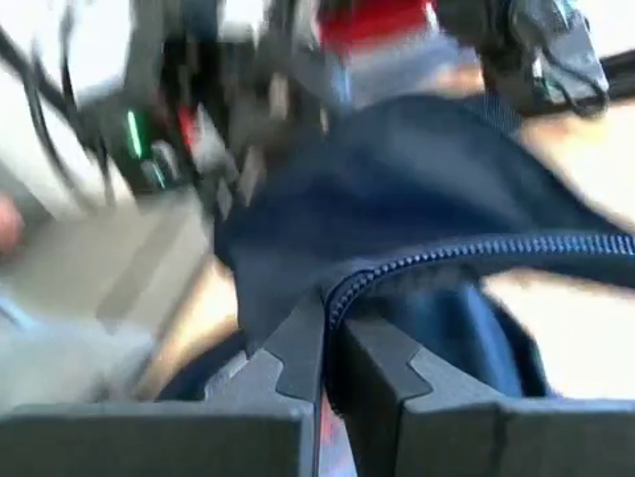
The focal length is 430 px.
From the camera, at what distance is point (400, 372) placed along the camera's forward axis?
6.6cm

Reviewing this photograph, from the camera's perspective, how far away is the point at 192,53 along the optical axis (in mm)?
245

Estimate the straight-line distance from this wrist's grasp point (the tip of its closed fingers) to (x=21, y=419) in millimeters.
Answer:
81

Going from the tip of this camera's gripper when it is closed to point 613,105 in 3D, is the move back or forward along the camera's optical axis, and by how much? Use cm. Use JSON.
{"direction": "forward", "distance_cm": 34.8}

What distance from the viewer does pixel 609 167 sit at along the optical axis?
15.78 inches

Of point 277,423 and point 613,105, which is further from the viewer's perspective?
point 613,105

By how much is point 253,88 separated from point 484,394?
21.7 centimetres

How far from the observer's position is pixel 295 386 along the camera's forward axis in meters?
0.061

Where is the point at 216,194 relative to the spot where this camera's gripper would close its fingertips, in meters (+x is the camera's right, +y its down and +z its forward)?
(-0.069, -0.048, 0.166)

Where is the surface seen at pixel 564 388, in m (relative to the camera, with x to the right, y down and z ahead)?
(0.158, 0.096, 0.284)

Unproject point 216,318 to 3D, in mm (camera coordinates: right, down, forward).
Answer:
(-114, 90, 476)

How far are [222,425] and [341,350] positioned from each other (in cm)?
5.7

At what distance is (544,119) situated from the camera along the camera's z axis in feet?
1.595

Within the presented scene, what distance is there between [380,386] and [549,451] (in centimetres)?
3.2

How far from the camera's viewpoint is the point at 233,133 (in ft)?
0.829

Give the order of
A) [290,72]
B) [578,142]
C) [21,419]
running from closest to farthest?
[21,419]
[290,72]
[578,142]

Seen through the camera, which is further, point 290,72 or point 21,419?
point 290,72

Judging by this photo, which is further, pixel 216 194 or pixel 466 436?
pixel 216 194

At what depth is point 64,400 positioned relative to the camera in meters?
0.673

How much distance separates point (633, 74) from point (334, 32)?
0.372 meters

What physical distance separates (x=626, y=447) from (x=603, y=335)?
12.27 inches

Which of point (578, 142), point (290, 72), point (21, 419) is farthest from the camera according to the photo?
point (578, 142)

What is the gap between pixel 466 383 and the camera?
6.3 cm

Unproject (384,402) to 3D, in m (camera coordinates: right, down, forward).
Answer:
(0.010, 0.025, 0.066)

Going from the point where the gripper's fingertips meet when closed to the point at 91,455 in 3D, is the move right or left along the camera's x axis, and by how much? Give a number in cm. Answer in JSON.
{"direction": "left", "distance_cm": 2.2}

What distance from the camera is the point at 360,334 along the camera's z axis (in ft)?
0.266

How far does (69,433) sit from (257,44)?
0.229 metres
